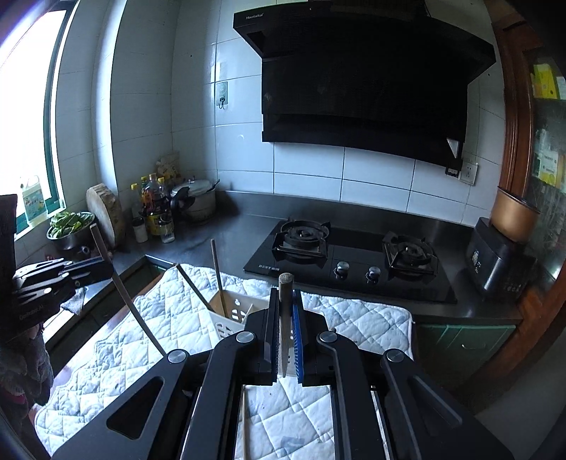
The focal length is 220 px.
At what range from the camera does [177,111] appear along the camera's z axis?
99.9cm

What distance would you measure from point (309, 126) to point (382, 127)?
0.305 m

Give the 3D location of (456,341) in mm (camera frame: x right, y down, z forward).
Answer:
(601, 345, 507)

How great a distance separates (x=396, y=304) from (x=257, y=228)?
66.7 centimetres

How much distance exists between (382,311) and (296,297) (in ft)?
1.623

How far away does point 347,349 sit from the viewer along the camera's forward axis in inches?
2.83

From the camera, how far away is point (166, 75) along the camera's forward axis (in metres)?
0.857

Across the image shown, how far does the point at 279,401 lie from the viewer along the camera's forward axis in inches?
12.57

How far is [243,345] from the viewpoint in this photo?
0.073 meters

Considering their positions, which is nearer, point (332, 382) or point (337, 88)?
point (332, 382)

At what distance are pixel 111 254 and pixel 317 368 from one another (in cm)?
99.8

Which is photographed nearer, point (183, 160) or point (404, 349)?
point (404, 349)

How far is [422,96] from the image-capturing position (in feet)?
1.888

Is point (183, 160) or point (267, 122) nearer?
point (267, 122)

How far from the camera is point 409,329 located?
0.445 m

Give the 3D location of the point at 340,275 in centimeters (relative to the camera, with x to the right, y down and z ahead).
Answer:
(19.0, 11.4, 68.8)

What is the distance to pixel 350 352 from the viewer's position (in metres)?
0.070

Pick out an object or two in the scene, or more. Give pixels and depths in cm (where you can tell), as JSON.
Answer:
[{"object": "white quilted cloth", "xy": [354, 315], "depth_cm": 50.4}, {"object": "black gas hob", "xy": [350, 255], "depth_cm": 79.3}, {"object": "pot", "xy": [195, 202], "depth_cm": 97.1}, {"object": "dark appliance", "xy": [495, 258]}, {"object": "white utensil holder", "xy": [232, 313], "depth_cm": 40.1}]
